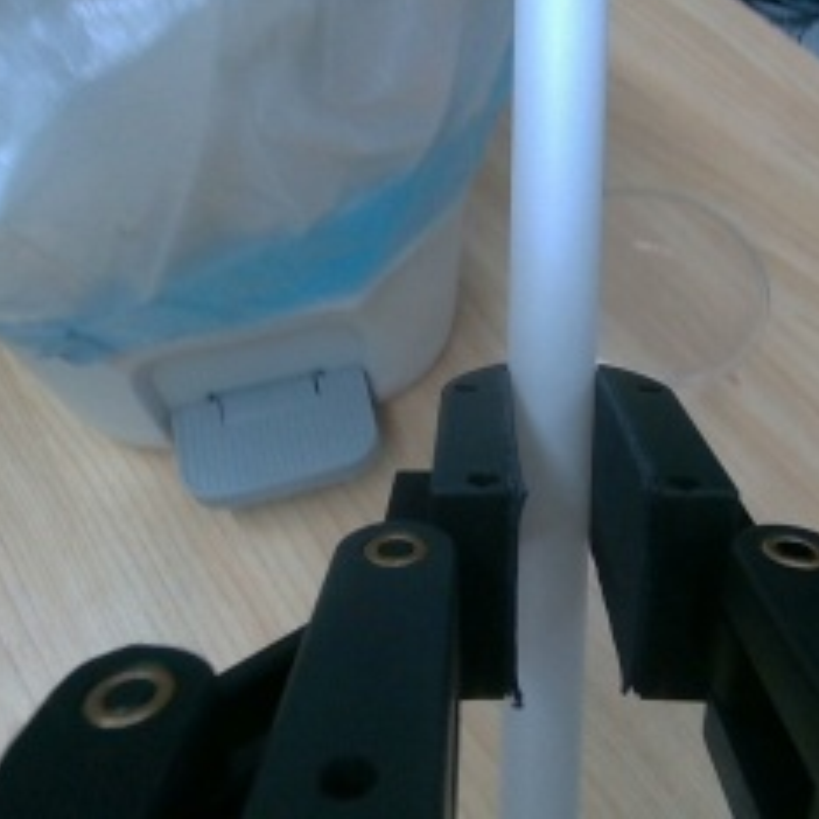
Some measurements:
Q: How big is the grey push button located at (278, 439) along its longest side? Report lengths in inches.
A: 2.6 inches
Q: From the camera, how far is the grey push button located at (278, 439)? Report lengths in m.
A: 0.259 metres
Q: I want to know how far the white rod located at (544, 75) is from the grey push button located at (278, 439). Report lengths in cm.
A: 19.0 centimetres
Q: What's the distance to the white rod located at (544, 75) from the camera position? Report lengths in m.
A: 0.093 metres
